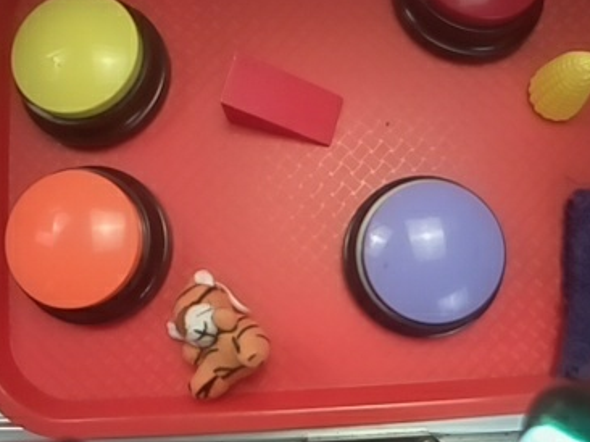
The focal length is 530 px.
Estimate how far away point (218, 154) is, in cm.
29.9
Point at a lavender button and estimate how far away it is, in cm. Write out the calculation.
Location: (429, 252)
Opposite edges: (382, 192), (476, 317)
Apparent size = √((476 − 382)² + (317 − 192)²) = 156 px
Real size ≈ 7.9 cm
Distance from the camera = focal length × real size ÷ apparent size = 530 × 7.9 ÷ 156 = 26.8 cm
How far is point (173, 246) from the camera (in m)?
0.295
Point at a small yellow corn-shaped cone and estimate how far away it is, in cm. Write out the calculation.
Location: (563, 84)
Opposite edges: (544, 62), (585, 103)
Apparent size = √((585 − 544)² + (103 − 62)²) = 58 px
Real size ≈ 3.1 cm
Distance from the camera = focal length × real size ÷ apparent size = 530 × 3.1 ÷ 58 = 28.3 cm
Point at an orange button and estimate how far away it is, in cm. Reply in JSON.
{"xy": [78, 241], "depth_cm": 26.3}
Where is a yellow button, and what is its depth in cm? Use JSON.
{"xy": [81, 54], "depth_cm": 27.0}
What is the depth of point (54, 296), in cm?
26.4
